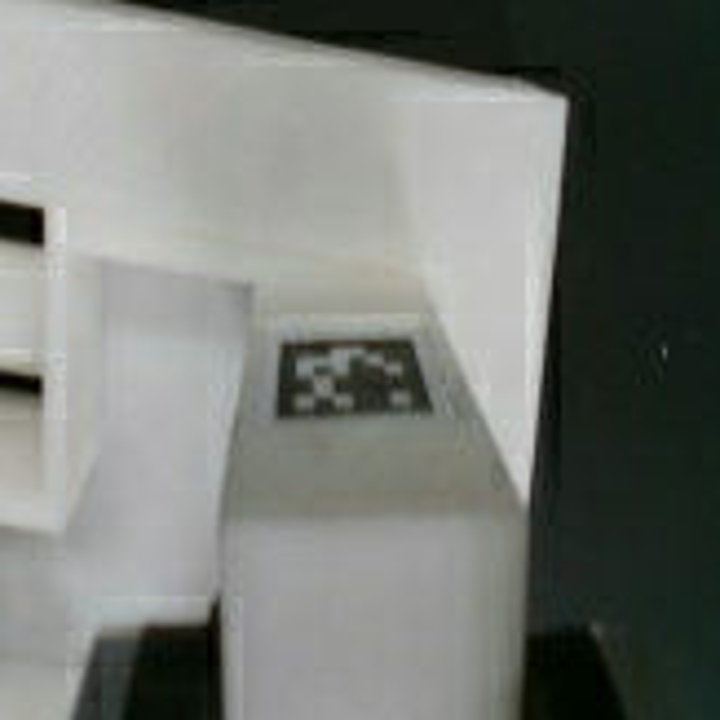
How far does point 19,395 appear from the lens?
0.501 feet

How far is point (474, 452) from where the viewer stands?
72 millimetres

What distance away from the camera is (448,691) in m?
0.07

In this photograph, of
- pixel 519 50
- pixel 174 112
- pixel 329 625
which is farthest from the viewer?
pixel 519 50

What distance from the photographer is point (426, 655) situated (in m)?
0.07

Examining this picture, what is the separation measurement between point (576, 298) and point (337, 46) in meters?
0.06

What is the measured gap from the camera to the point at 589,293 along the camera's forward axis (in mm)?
161

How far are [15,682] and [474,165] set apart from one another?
0.394 feet

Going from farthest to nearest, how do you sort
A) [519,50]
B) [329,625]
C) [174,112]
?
[519,50]
[174,112]
[329,625]

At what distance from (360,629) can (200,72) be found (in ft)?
0.24

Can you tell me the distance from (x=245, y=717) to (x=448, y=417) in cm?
2.9

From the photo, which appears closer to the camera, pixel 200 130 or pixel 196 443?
pixel 200 130

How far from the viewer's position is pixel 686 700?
0.18m

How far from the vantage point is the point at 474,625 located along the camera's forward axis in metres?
0.07

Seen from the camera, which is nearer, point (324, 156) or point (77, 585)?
point (324, 156)

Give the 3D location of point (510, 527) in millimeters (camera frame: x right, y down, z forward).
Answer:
(13, 8, 64)

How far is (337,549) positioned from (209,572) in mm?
106

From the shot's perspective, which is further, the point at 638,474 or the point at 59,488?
the point at 638,474

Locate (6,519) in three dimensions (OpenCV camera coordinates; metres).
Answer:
(-0.066, 0.017, 0.129)

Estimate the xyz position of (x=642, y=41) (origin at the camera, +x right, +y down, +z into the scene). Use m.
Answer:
(0.061, -0.039, 0.153)

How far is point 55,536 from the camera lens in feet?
0.52

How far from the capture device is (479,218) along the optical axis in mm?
126

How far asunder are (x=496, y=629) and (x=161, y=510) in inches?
4.29
